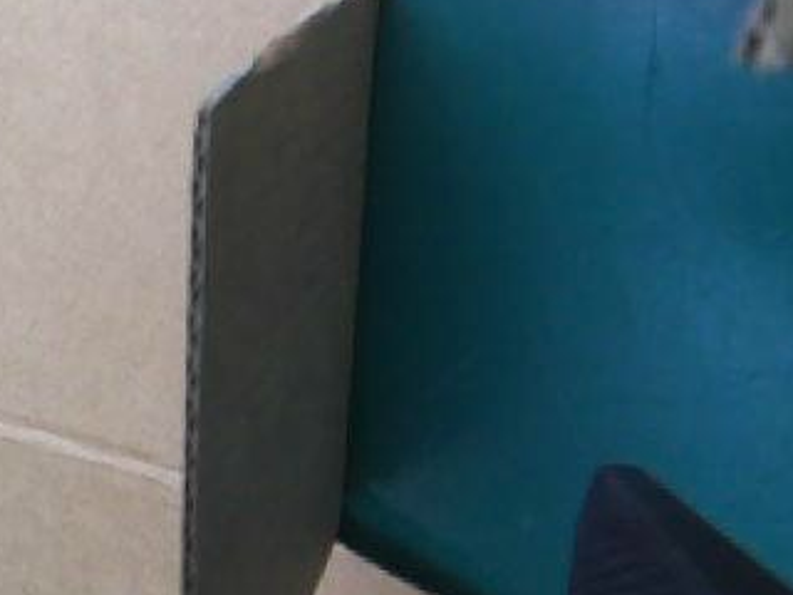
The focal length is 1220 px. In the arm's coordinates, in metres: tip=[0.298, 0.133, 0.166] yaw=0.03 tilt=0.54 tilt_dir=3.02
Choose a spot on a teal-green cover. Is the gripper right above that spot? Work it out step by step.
Teal-green cover: at (675, 261)
Going straight down, the gripper lands at: (533, 313)
Error right in the picture ≈ 0.019 m
Error up in the picture ≈ 0.012 m
Picture right, in the arm's axes = (cos(yaw), sin(yaw)) = (cos(0.03), sin(0.03)) = (1.000, 0.030)
Picture up, in the arm's axes = (-sin(yaw), cos(yaw)) = (-0.030, 1.000)
Move = error right · picture right + error up · picture up = 0.019 · (1.000, 0.030) + 0.012 · (-0.030, 1.000) = (0.019, 0.013) m
Goal = tip + move = (0.298, 0.133) + (0.019, 0.013) = (0.317, 0.146) m
Distance to move = √(0.019² + 0.013²) = 0.023 m
Lined up (within 0.02 m)? 0.023 ≥ 0.02, so no
